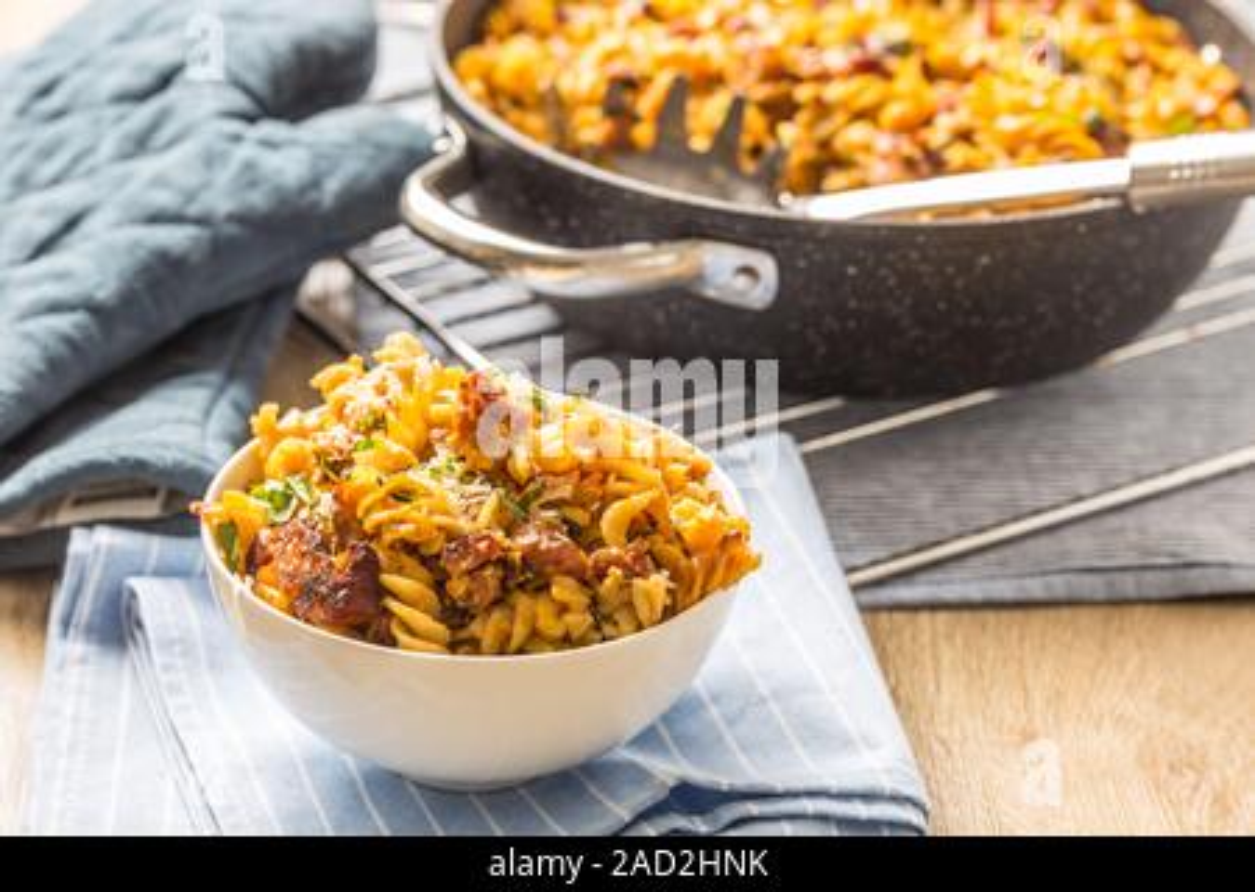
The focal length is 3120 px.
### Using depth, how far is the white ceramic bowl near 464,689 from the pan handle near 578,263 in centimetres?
20 cm

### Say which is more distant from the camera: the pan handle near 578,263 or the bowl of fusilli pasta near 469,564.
the pan handle

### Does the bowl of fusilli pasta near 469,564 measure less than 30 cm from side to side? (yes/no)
yes

